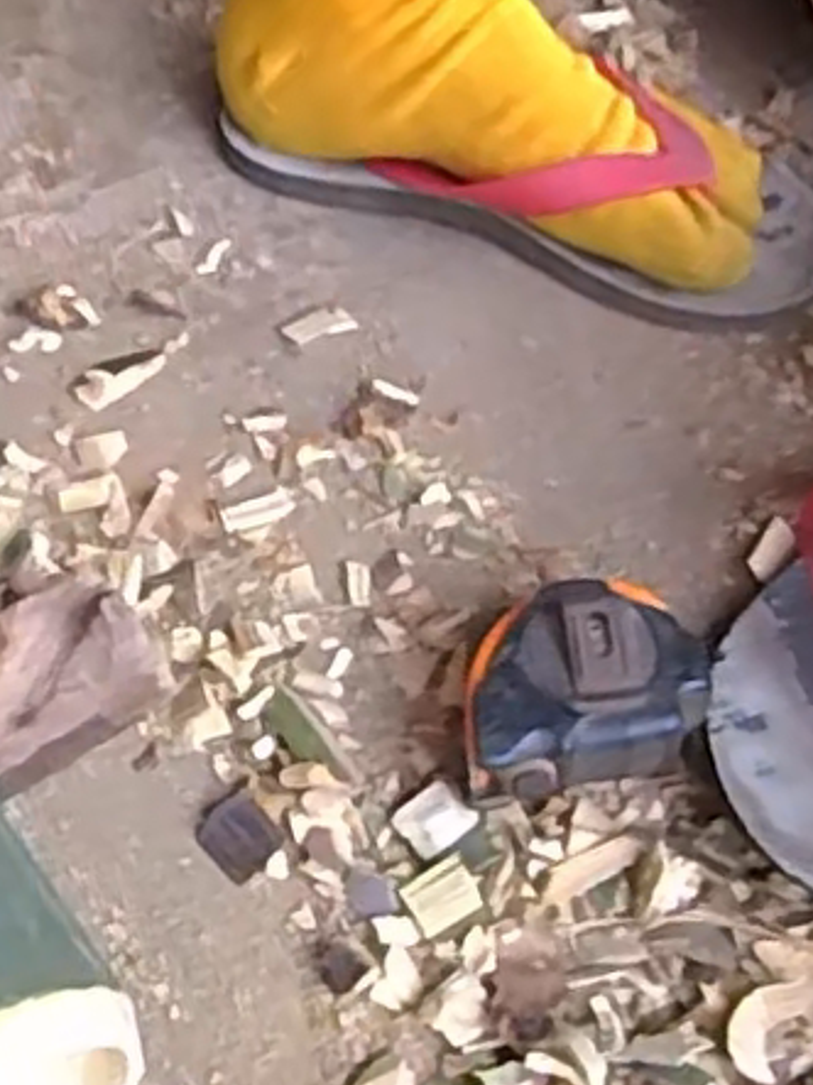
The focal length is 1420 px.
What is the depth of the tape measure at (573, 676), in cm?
42.0
